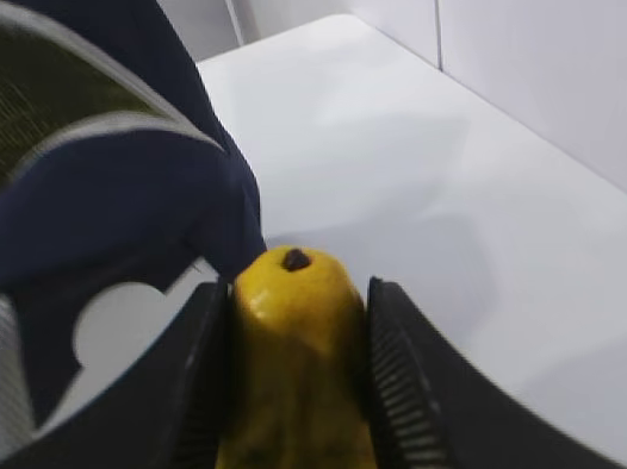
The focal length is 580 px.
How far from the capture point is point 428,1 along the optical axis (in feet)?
1.778

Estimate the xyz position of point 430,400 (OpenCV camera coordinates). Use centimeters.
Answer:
(1.5, 2.1, 7.7)

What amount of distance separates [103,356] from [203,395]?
0.530 ft

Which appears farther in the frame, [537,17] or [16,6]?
[537,17]

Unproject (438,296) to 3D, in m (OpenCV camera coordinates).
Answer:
(0.073, 0.037, 0.349)

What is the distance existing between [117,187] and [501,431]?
158mm

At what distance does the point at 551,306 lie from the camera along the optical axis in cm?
33.5

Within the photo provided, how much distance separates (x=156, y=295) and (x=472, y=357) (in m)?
0.174

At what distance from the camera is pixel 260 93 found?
0.573 metres

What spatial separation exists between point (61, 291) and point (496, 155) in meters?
0.333

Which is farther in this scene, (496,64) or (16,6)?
(496,64)

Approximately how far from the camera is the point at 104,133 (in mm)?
190

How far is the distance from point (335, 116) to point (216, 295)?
1.402 feet

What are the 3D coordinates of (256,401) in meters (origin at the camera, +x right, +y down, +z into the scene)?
(-0.010, 0.029, 0.105)

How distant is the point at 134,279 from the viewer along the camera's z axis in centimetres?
22.3

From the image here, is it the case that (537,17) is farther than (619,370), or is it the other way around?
(537,17)

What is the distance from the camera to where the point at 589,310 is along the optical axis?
33.0 centimetres

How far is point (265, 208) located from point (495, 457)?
14.83 inches

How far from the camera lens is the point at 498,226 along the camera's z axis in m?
0.382

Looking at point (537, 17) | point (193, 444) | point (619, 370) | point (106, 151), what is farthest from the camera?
point (537, 17)

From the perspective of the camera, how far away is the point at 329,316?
0.351 ft

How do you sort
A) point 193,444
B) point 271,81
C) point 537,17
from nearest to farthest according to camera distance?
point 193,444, point 537,17, point 271,81

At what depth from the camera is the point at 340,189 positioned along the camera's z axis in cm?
43.6
